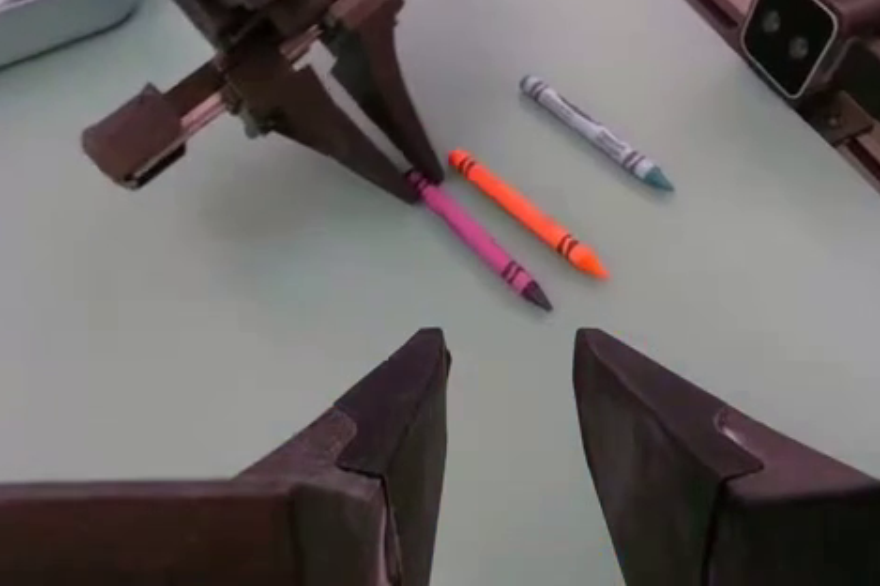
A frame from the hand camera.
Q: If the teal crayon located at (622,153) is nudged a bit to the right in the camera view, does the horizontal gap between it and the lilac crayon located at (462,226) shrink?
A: no
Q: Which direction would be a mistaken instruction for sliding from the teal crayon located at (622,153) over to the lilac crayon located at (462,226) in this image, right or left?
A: right
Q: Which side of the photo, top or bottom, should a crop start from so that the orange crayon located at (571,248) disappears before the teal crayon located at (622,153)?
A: bottom
